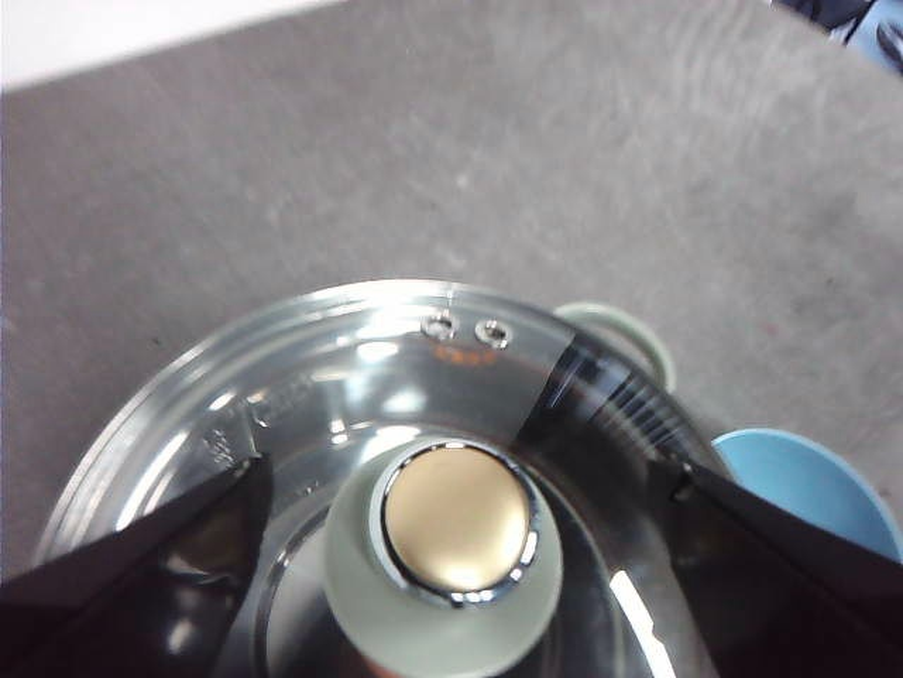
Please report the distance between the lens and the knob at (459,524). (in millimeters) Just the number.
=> 174
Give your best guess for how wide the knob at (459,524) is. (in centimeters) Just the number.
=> 4.0
